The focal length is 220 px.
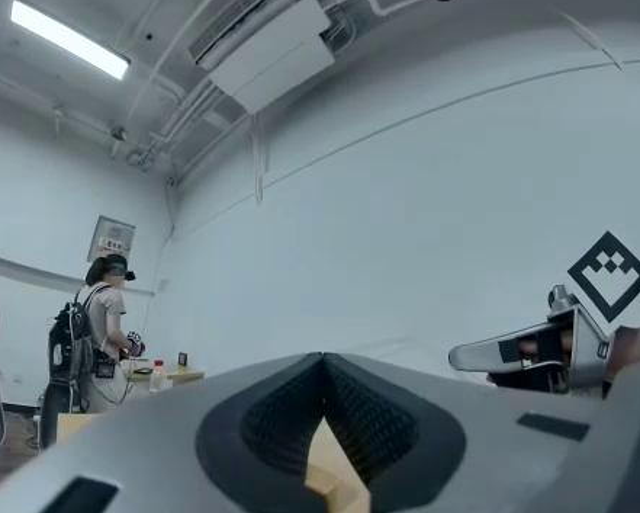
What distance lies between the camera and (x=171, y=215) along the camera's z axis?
2809 millimetres

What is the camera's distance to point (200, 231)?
2.208 metres

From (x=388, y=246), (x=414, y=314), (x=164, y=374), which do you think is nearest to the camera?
(x=164, y=374)

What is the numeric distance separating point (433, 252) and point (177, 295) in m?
2.510

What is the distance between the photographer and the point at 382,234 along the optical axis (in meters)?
1.071

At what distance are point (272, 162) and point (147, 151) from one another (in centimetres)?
192.5

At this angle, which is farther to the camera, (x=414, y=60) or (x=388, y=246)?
(x=414, y=60)

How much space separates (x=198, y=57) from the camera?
120.3 centimetres

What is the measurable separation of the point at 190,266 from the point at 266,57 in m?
2.087

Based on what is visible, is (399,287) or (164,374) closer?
(164,374)

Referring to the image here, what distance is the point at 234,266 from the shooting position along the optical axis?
170.4 cm

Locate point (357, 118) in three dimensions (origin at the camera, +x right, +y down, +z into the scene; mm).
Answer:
(264, -971, 1364)

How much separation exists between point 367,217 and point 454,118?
2.479ft

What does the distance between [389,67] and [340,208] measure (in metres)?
1.245

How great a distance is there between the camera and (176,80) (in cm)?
164.5

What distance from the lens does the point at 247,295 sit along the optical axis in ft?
5.038

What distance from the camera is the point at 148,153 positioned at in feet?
7.437

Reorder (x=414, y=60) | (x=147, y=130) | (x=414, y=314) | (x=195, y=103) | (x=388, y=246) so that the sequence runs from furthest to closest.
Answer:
1. (x=147, y=130)
2. (x=195, y=103)
3. (x=414, y=60)
4. (x=388, y=246)
5. (x=414, y=314)

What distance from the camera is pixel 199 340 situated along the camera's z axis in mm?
1783

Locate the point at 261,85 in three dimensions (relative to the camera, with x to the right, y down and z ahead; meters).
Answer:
(-0.495, -1.431, 1.509)

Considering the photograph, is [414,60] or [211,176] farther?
[211,176]

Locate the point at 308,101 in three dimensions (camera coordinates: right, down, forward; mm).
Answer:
(-113, -1439, 1757)

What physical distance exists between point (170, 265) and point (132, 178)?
132.7 centimetres
